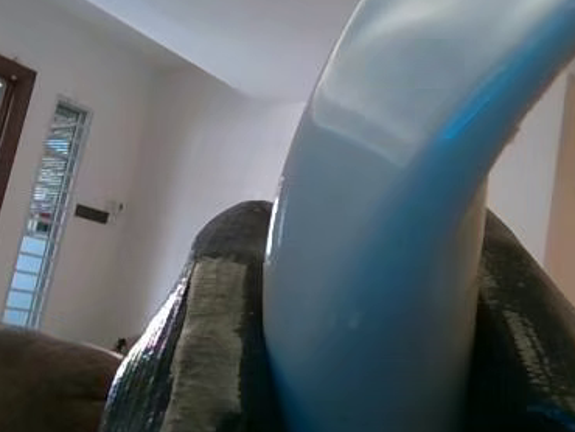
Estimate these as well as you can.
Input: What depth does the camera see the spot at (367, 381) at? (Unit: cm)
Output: 5.7cm
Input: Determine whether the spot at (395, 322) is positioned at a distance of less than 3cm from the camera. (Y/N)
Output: N
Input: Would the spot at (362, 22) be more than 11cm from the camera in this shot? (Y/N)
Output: N
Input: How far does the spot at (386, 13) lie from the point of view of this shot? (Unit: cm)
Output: 6.5cm
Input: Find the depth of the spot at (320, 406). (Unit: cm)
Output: 5.9cm
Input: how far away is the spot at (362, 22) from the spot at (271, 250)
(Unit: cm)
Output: 2.6cm
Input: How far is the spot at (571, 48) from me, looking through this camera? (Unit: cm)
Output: 5.9cm
